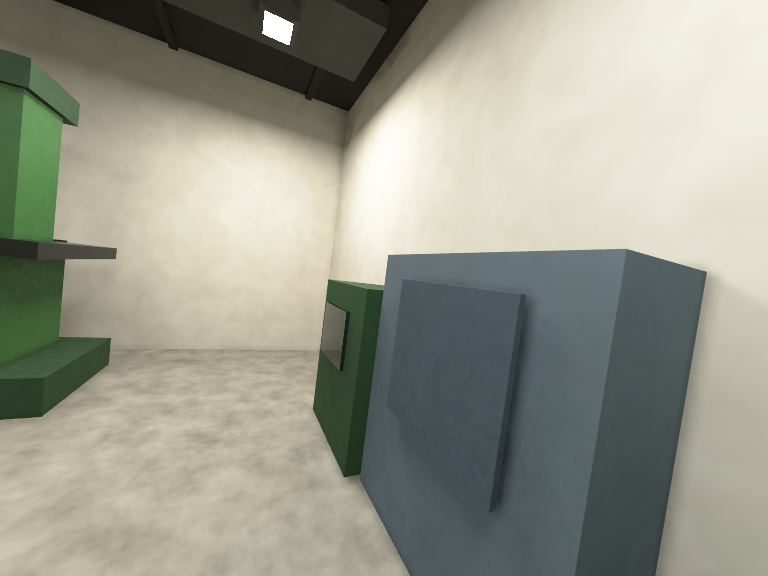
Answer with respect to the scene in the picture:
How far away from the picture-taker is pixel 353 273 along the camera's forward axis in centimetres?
408.7

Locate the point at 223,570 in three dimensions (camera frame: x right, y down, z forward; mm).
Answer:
(-746, 1313, 1369)

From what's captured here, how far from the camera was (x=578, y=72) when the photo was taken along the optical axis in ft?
4.747

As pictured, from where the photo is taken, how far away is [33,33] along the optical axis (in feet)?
11.307

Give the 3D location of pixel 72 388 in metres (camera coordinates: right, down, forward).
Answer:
(-2.913, 0.940, 2.753)

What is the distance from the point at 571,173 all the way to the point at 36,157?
4.066 meters

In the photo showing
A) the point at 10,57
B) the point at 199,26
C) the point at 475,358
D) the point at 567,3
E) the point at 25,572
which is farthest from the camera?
the point at 199,26

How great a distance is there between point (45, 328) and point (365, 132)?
427.8 centimetres

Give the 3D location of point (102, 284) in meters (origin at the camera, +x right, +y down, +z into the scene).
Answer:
(-3.741, -0.047, 3.913)

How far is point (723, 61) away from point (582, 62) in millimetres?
581

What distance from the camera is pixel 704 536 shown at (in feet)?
3.048

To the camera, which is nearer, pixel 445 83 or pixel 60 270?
pixel 445 83

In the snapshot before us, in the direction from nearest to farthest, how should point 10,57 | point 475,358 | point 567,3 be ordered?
point 475,358 < point 567,3 < point 10,57

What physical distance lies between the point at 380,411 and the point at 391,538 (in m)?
0.655

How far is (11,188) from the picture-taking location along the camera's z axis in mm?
2327

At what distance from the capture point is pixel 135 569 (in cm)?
132.6

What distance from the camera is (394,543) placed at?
1605 mm

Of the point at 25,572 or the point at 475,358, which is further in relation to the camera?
the point at 25,572

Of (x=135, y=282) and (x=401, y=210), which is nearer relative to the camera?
(x=401, y=210)

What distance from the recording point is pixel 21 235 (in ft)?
8.007

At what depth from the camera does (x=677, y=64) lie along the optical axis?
1103mm

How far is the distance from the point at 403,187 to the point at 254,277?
2.962 meters

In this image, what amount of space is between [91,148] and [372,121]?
3607mm
